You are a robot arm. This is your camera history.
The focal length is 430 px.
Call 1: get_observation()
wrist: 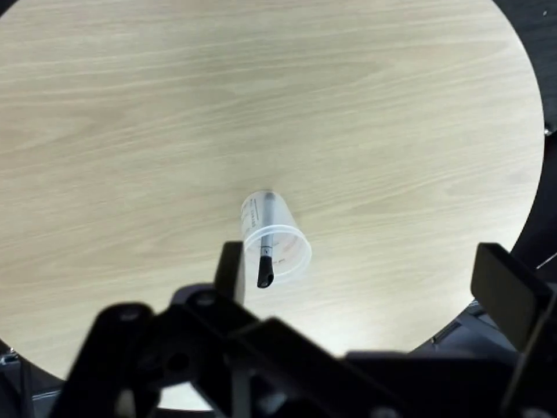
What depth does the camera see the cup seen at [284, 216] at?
About 55.6 cm.
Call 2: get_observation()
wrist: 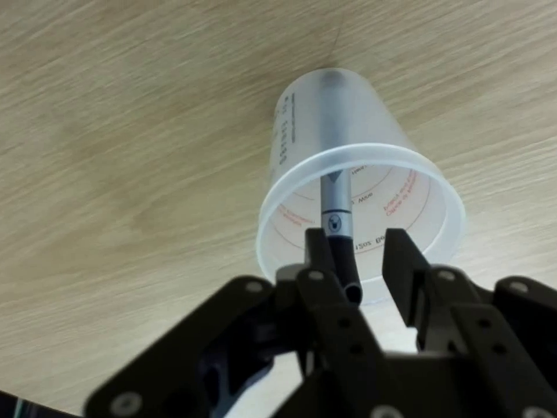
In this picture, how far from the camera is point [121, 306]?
About 38.3 cm.
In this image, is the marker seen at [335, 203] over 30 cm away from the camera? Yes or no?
No.
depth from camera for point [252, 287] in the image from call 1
About 72.6 cm.
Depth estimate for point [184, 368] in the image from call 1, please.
About 11.5 cm.
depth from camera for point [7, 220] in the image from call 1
About 56.7 cm.
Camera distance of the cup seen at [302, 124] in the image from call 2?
About 19.7 cm.
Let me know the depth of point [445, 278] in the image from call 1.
About 80.2 cm.
